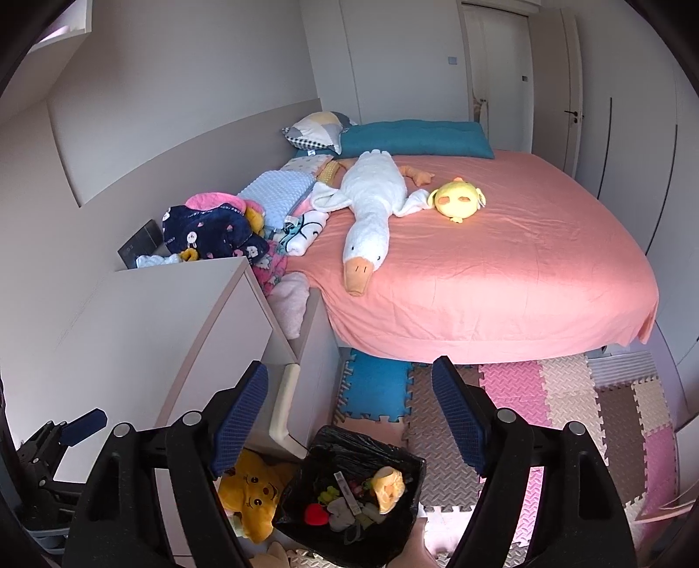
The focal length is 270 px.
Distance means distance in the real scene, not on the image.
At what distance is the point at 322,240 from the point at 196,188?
54.4 cm

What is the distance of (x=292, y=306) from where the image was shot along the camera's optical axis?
2.398 feet

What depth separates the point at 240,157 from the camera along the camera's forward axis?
1120 mm

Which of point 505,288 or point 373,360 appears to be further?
point 373,360

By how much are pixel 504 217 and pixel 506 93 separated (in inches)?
136.43

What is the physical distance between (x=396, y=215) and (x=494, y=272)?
0.43 metres

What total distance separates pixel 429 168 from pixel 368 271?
97.7cm

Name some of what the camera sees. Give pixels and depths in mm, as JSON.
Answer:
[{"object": "pink bed", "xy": [503, 271], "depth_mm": 733}, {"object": "yellow chick plush", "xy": [457, 199], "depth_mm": 907}, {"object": "white goose plush", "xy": [371, 209], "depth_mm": 888}]

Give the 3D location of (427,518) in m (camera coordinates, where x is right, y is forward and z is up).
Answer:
(0.245, 0.604, -0.714)

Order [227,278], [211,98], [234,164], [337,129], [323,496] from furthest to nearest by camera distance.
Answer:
[337,129] > [234,164] > [211,98] > [323,496] > [227,278]

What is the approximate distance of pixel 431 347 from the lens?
3.038 feet

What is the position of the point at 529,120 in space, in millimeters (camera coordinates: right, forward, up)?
(2597, 2610, 2521)

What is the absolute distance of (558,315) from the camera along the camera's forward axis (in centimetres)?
71.8

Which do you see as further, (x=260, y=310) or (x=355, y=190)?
(x=355, y=190)

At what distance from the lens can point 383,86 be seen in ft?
6.89

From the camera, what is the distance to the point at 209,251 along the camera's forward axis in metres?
0.62

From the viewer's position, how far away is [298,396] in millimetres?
632

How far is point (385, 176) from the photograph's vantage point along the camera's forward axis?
3.263 feet
